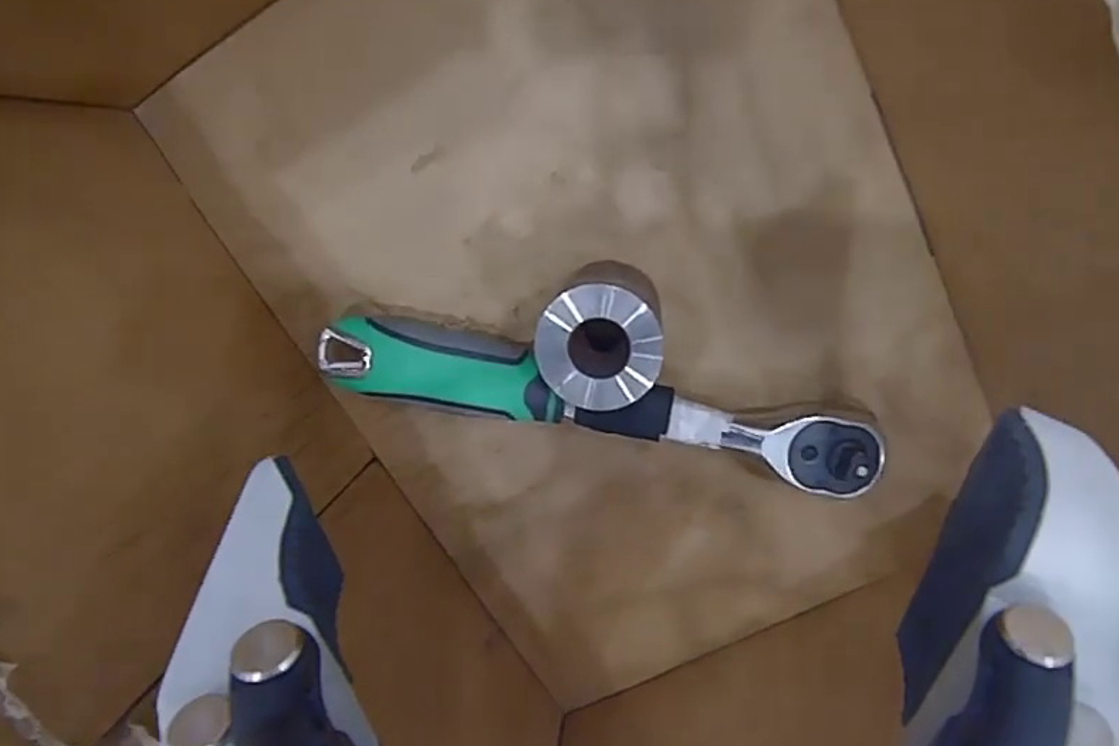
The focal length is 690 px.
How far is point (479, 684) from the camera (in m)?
0.27
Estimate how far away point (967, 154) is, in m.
0.18
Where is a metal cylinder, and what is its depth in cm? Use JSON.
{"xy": [602, 328], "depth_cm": 22.6}
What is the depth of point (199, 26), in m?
0.20
